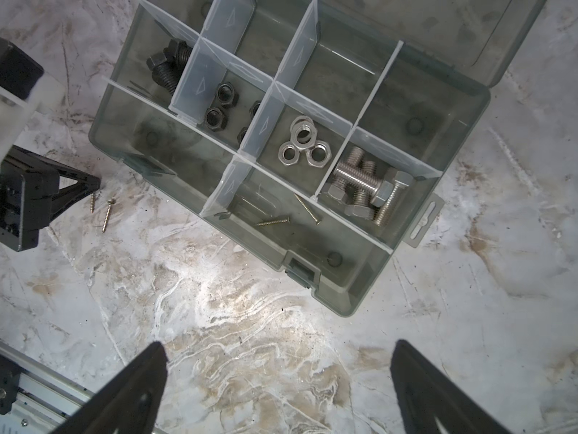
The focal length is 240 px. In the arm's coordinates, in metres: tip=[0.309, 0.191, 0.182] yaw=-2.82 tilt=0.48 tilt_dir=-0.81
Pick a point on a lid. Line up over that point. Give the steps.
Lid: pixel (471, 33)
Spot straight below the gripper: (310, 264)
Offset right in the picture: about 0.142 m
Offset up in the picture: about 0.195 m
Picture right, in the arm's axes = (cos(yaw), sin(yaw)) = (cos(-2.82), sin(-2.82)) = (-0.949, -0.316)
Picture up, in the arm's axes = (-sin(yaw), cos(yaw)) = (0.316, -0.949)
Move = offset right * picture right + offset up * picture up = 0.142 * (-0.949, -0.316) + 0.195 * (0.316, -0.949) = (-0.073, -0.230) m
New position = tip + move = (0.309, 0.191) + (-0.073, -0.230) = (0.236, -0.039) m
Distance to move = sqrt((-0.073)^2 + (-0.230)^2) = 0.241 m
Lined up before the move (within 0.02 m)? 0.241 >= 0.02, so no
